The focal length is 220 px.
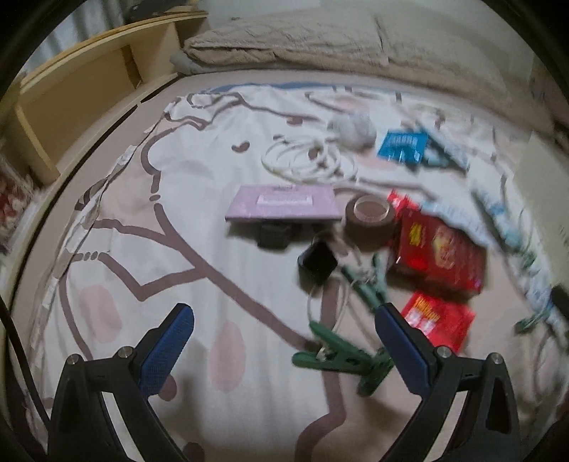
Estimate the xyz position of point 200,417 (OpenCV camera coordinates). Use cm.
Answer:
(-5.5, 11.5, 10.4)

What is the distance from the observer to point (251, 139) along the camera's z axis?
281 mm

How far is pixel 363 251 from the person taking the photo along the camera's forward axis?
0.569 feet

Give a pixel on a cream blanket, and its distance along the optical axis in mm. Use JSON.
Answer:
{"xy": [185, 178], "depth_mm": 235}

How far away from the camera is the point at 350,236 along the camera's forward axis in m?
0.179

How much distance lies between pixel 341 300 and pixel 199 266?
4.63 inches

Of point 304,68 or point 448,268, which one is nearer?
point 448,268

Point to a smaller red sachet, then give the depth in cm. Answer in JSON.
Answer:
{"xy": [439, 320], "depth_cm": 12.8}

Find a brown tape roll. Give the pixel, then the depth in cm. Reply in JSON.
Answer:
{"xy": [370, 220], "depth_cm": 15.8}

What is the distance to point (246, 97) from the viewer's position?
329 millimetres

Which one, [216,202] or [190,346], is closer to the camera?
[190,346]

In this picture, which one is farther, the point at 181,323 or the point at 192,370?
the point at 192,370

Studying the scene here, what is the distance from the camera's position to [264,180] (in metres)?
0.233

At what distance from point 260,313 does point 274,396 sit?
6.0cm

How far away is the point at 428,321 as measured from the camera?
129 mm

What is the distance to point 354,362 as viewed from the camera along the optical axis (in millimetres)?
121

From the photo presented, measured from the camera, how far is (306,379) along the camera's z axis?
4.81 inches

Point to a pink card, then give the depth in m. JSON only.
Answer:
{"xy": [283, 208], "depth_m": 0.179}

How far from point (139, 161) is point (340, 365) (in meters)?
0.336

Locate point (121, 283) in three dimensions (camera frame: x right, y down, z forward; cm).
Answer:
(-14.7, 3.6, 15.8)

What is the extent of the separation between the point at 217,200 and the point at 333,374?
189mm
